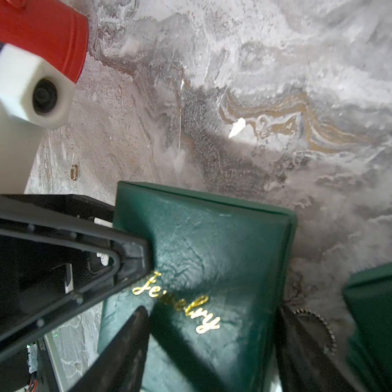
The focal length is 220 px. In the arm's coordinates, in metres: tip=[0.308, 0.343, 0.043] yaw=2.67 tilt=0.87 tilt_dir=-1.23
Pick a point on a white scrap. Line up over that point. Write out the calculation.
White scrap: at (237, 130)
Where the gripper would land: (215, 318)
Error right in the image ≈ -0.007 m (measured parallel to the ground, though from here the point appears right of the landing spot)
Error up in the image ≈ 0.088 m
Image right, in the arm's axes = (cos(yaw), sin(yaw)) = (cos(2.67), sin(2.67)) = (-0.891, 0.454)
Image up, in the arm's axes = (-sin(yaw), cos(yaw)) = (-0.454, -0.891)
Move = error right × image right + error up × image up = -0.007 × (-0.891, 0.454) + 0.088 × (-0.454, -0.891) = (-0.034, -0.082) m
New position = tip + move = (0.308, 0.343) + (-0.034, -0.082) = (0.274, 0.261) m
Distance to move = √((-0.034)² + (-0.082)²) = 0.089 m
Lined up to begin with (within 0.02 m)? 0.089 ≥ 0.02, so no
